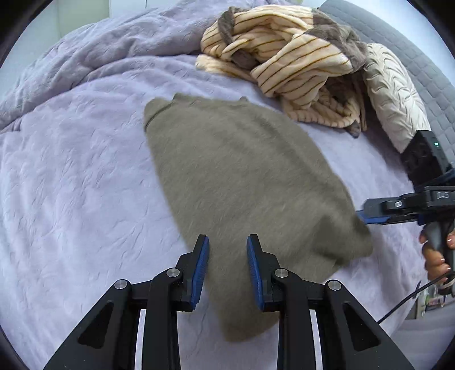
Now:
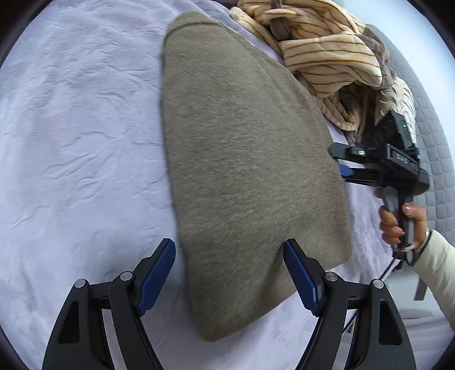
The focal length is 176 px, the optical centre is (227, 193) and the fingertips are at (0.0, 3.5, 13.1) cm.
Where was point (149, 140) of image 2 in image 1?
[163, 215]
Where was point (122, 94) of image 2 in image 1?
[134, 187]
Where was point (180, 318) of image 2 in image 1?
[209, 332]
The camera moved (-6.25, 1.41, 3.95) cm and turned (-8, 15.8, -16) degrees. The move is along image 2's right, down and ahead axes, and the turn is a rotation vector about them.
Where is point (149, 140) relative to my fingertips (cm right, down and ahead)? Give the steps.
Same point in image 1: (163, 215)
Lens distortion: large, but it mostly cancels out here
Corrected for the turn = (163, 215) rotated by (8, -15.8, 16) degrees = (100, 163)
Parallax in x = 100 - 149 = -49 px
Pixels from centre = 100 - 227 = -127 px
Depth = (focal length · move right - pixels from centre · move ahead) / parallax = (176 · (-6.25) - (-127) · 3.95) / (-49) = (-1100 - (-501.65)) / (-49) = -598.35 / (-49) = 12.2 cm
Right of the camera ≈ -6.1 cm
Down from the camera ≈ -4.1 cm
From the fingertips = (right, down, depth) - fingertips = (-6.1, -4.1, 12.2) - (0.0, 3.5, 13.1) = (-6.1, -7.6, -0.9) cm
Would closing now pinch that exact spot? no
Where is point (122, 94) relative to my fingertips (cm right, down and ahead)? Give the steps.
Same point in image 1: (134, 187)
Lens distortion: too large to triangulate
Estimated depth ≈ 11.3 cm
Right of the camera ≈ -9.0 cm
Down from the camera ≈ -8.4 cm
From the fingertips = (right, down, depth) - fingertips = (-9.0, -8.4, 11.3) - (0.0, 3.5, 13.1) = (-9.0, -11.9, -1.8) cm
Would closing now pinch that exact spot? no
